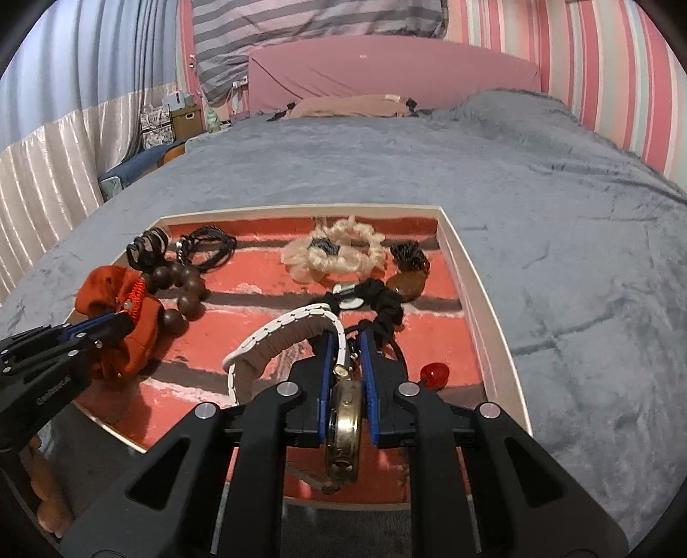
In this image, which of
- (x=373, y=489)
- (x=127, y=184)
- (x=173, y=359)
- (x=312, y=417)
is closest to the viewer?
(x=312, y=417)

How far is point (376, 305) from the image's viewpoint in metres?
0.18

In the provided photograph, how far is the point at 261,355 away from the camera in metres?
0.12

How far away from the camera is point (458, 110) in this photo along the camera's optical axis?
1.14 m

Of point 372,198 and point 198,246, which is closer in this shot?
point 198,246

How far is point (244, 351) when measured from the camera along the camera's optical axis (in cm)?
11.3

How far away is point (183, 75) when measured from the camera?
1433 mm

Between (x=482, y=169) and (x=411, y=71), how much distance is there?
1287 millimetres

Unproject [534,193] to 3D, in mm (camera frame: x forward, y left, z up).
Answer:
(368, -340, 142)

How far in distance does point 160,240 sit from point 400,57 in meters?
1.71

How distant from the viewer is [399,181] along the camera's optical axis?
39.2 centimetres

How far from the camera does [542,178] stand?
1.395 ft

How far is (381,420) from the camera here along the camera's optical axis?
66mm

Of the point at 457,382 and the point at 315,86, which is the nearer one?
the point at 457,382

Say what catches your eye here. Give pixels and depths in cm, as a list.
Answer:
- tray (481,301): 15.2 cm
- red bead (436,374): 13.2 cm
- white strap (284,331): 11.6 cm
- amber stone (408,283): 19.7 cm

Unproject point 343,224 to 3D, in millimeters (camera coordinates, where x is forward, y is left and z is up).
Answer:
(230, 0, 42)

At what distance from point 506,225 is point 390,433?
311mm

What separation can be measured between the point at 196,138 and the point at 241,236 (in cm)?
178.3
